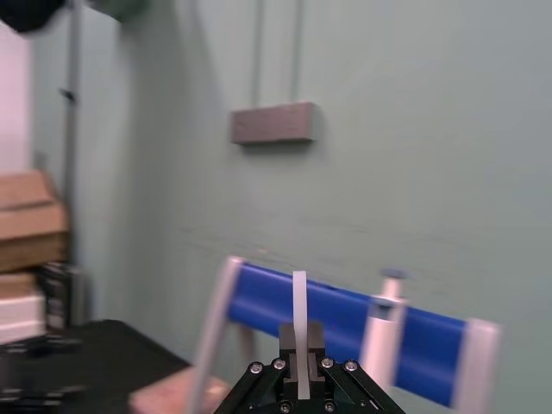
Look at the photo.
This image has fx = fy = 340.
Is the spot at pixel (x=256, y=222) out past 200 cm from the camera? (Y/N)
N.
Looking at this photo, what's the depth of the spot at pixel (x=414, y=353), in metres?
0.292 m.
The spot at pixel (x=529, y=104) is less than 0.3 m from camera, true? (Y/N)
N.
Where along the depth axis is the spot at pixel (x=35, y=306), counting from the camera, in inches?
58.9 in.
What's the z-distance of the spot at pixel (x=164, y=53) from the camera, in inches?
47.9 in.
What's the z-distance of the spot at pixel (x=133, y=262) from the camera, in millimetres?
1347 mm.
